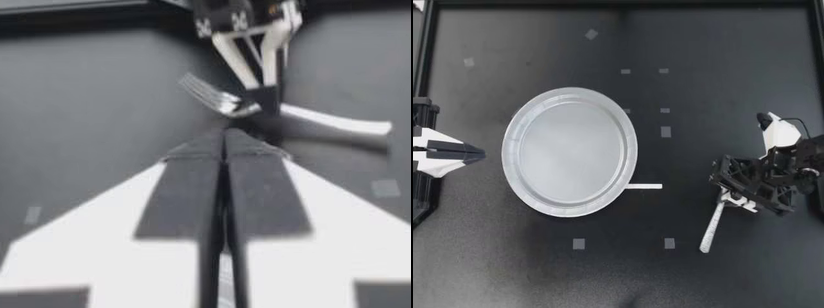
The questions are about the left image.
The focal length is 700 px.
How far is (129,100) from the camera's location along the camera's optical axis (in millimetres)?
630

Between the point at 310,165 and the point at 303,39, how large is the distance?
7.91 inches

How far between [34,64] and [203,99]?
19.5 centimetres

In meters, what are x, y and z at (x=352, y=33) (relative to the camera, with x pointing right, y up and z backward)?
(0.145, 0.119, -0.685)

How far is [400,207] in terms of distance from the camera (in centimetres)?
48.0

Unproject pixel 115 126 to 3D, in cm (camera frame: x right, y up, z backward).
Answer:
(-7.6, 2.3, -59.8)

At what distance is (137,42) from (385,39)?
0.816 ft

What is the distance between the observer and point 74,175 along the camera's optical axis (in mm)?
551

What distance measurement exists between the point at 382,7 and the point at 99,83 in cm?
30.5

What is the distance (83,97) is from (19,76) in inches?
3.40

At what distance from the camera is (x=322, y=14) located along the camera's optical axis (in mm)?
724

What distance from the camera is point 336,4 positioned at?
74.0 centimetres

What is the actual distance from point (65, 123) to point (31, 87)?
0.265 feet

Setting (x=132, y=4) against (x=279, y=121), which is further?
(x=132, y=4)

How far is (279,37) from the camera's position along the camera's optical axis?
0.527 m

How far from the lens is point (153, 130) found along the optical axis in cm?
58.9

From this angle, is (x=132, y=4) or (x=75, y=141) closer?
(x=75, y=141)

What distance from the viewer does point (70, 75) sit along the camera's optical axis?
679 millimetres

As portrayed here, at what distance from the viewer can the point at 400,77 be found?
0.613 meters

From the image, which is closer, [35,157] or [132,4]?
[35,157]

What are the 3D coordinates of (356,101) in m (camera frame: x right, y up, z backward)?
(0.128, 0.044, -0.589)
